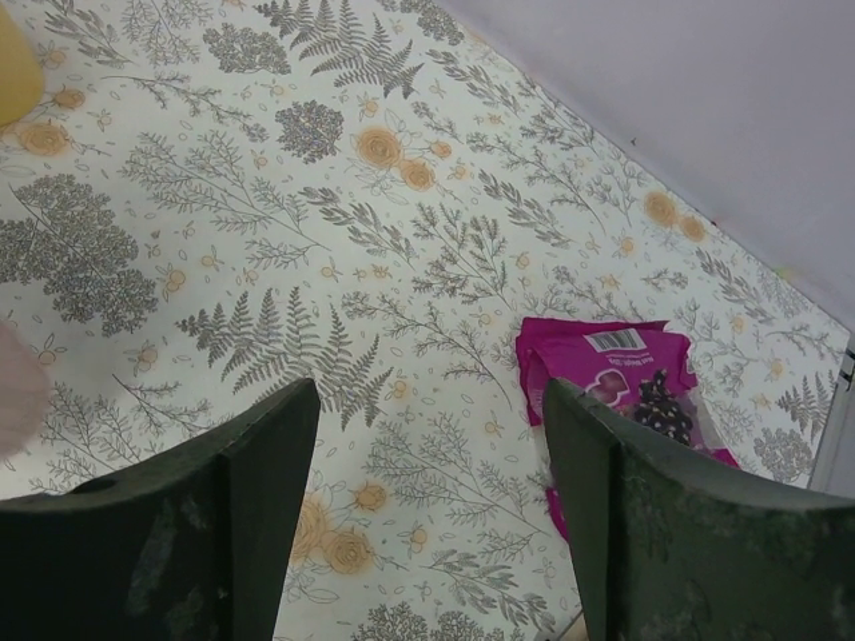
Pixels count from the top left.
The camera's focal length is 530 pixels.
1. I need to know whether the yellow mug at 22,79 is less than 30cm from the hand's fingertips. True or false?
false
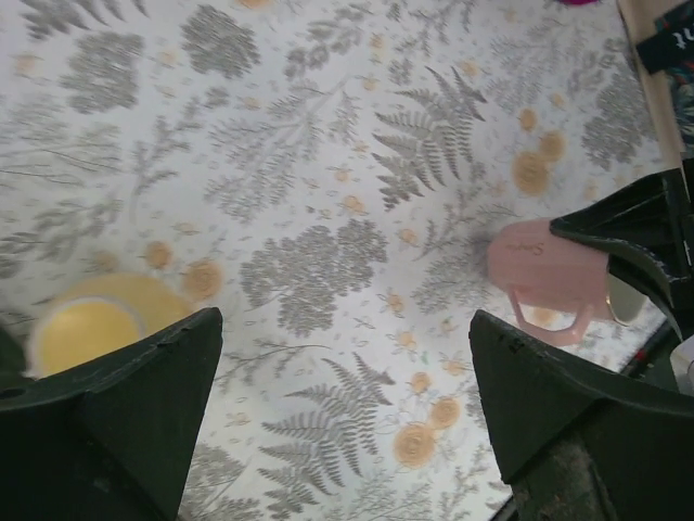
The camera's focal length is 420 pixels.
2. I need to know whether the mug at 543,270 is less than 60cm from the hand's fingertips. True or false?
true
